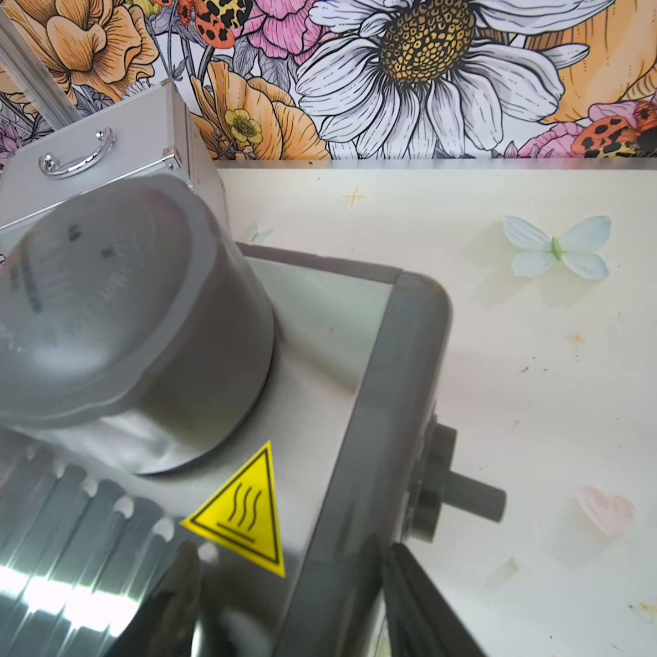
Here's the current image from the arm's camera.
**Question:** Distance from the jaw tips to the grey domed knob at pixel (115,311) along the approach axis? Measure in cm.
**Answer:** 1.6cm

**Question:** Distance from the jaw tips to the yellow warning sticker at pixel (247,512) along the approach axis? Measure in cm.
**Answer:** 1.2cm

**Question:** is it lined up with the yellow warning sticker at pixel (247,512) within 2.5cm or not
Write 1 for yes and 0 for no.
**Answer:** 1

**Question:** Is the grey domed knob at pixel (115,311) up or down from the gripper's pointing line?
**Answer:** Up

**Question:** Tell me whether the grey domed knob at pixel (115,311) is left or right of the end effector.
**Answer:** Left

